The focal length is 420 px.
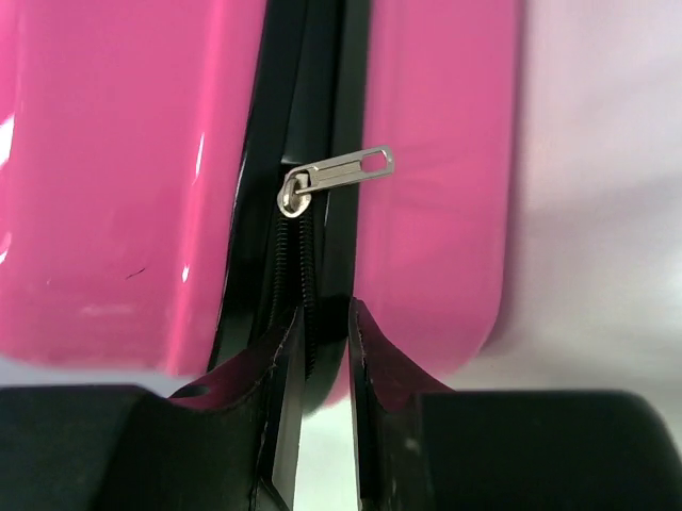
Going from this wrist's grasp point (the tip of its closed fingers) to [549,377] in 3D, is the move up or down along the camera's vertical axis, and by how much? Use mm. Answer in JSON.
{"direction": "down", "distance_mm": 35}

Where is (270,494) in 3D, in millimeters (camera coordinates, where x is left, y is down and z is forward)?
(12, 40, 71)

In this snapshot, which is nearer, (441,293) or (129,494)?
(129,494)

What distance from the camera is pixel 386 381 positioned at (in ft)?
0.261

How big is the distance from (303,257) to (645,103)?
142 millimetres

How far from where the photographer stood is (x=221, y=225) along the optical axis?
0.154m

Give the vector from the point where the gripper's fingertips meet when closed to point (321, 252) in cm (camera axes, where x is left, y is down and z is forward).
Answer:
(0.3, -2.1, 0.2)

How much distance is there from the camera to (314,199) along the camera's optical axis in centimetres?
15.1

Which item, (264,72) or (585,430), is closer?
(585,430)

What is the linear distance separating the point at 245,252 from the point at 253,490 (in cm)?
9.5

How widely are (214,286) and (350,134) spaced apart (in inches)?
2.99

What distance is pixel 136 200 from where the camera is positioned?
6.10 inches

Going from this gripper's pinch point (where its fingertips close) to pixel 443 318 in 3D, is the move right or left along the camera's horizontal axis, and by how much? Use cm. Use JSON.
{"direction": "right", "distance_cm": 4.9}

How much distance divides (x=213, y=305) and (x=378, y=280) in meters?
0.064

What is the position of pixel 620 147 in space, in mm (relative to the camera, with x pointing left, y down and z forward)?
(-110, -44, 165)

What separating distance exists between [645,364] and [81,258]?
0.213 meters

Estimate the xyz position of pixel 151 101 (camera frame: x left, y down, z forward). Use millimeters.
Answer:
(69, -57, 151)

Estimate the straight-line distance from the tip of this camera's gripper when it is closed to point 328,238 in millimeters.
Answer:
26

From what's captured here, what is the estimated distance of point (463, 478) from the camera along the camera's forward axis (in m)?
0.029

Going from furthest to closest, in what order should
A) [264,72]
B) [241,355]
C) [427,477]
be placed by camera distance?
[264,72], [241,355], [427,477]

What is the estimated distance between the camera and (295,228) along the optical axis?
5.89 inches

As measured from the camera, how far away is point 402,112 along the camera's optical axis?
0.169 metres

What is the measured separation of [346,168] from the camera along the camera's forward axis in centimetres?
14.8

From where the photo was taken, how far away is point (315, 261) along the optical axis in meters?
0.151

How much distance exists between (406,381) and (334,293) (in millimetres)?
75

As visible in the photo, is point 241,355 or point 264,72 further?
point 264,72

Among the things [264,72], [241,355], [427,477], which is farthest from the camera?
[264,72]
